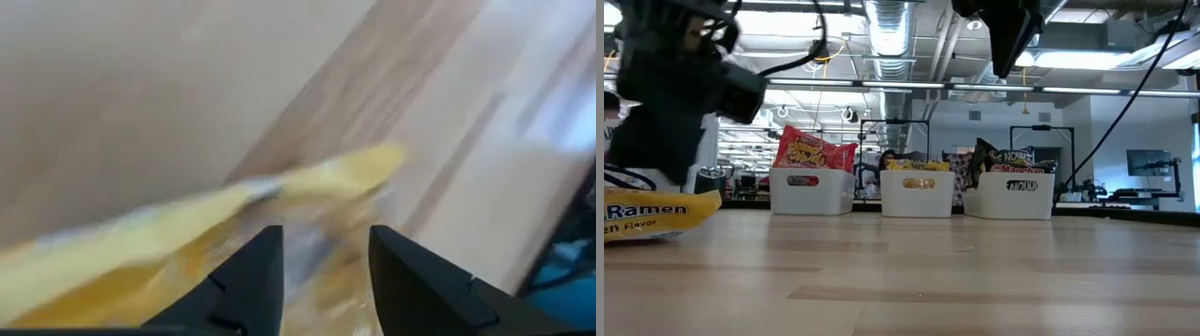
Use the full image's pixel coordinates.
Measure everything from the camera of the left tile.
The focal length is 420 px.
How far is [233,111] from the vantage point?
5.21 inches

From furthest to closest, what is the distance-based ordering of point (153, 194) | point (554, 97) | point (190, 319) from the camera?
point (554, 97) → point (153, 194) → point (190, 319)

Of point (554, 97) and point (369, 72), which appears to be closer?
point (369, 72)

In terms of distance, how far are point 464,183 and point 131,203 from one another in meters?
0.169

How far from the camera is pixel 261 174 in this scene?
0.144 meters

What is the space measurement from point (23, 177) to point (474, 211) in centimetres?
21.4

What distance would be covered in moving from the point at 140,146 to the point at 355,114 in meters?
0.083

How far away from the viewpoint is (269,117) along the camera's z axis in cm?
14.1

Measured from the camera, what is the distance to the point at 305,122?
15.0 centimetres

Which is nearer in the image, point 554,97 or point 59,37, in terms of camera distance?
point 59,37

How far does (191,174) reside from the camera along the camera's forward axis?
0.424ft

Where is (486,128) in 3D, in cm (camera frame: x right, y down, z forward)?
(9.8, -2.1, 22.1)

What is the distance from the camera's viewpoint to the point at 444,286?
7.2 cm

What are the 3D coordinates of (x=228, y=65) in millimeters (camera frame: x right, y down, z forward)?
(-21, -32, 128)

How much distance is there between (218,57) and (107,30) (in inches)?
1.25

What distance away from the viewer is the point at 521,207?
0.876 feet

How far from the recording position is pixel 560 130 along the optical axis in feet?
0.901

